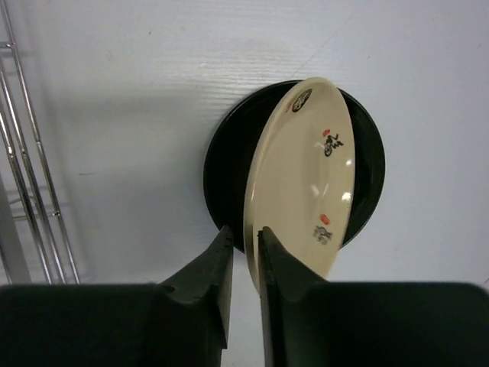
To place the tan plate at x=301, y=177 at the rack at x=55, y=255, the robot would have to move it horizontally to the left in the image.
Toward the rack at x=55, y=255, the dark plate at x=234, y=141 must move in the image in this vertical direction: down.
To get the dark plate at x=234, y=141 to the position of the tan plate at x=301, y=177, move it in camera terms 4.5 cm to the right, 2.9 cm down and 3.3 cm back.
